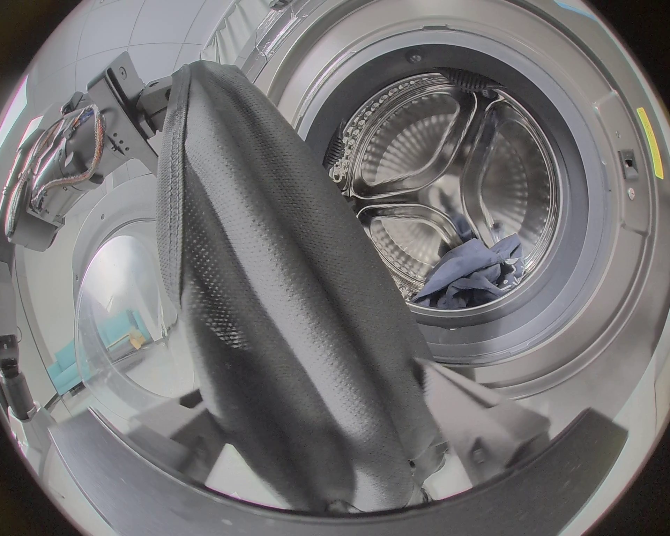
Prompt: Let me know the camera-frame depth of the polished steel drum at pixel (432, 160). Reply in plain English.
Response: Close to 322 millimetres.

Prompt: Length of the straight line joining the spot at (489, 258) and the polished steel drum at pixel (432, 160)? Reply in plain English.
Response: Looks like 234 millimetres.

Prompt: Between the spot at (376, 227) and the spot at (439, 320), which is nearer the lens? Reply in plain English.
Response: The spot at (439, 320), by the look of it.

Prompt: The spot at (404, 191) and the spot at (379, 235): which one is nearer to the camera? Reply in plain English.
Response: The spot at (404, 191), by the look of it.

